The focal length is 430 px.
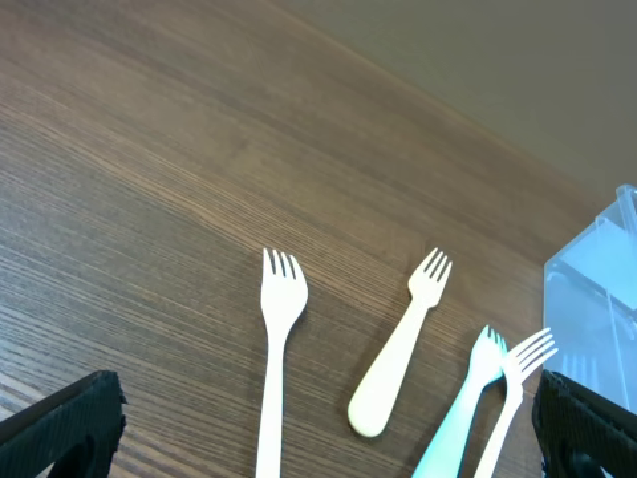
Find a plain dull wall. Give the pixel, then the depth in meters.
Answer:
(595, 80), 0.490 meters

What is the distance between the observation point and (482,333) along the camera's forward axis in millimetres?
302

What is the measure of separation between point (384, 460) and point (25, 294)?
19.2 cm

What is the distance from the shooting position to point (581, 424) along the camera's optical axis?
0.076 metres

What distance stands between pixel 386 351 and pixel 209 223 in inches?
5.30

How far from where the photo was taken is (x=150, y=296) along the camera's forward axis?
22.5cm

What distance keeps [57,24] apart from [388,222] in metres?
0.300

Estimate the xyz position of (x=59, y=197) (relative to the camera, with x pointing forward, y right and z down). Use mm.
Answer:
(240, -143, -23)

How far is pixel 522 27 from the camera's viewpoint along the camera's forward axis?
0.473m

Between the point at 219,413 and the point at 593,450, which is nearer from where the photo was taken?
the point at 593,450

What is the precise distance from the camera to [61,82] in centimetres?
29.5

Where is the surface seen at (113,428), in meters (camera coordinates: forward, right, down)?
(0.093, -0.044, 0.041)

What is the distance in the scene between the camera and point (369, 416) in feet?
0.740

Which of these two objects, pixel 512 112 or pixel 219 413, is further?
pixel 512 112

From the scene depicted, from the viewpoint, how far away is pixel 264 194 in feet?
1.018

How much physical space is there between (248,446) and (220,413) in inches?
0.78

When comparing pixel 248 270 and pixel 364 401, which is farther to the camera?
pixel 248 270

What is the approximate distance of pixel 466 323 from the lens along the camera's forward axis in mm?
313
